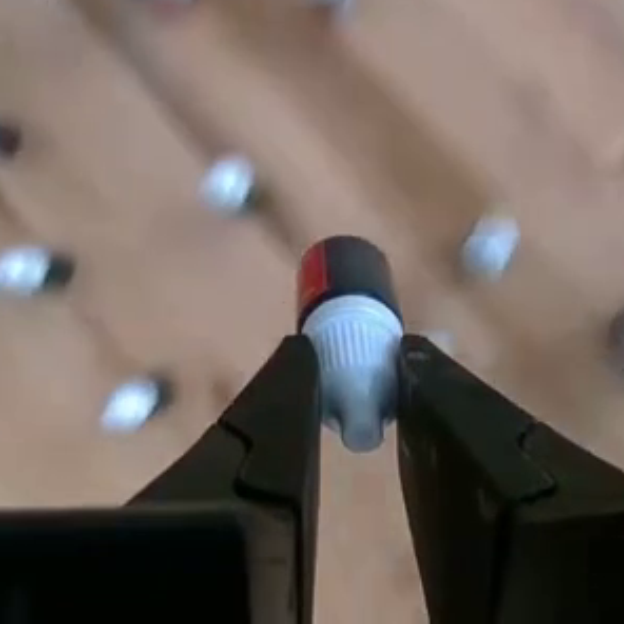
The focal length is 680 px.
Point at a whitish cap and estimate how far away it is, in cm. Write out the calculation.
Position in the image: (353, 327)
Edge pixels: (344, 298), (381, 441)
Size in pixels = √((381 − 344)² + (441 − 298)²) = 148 px
True size ≈ 2.3 cm
Distance = focal length × true size / size in pixels = 680 × 2.3 / 148 = 10.6 cm
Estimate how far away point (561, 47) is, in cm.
29.0
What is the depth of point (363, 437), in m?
0.101
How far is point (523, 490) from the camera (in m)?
0.060
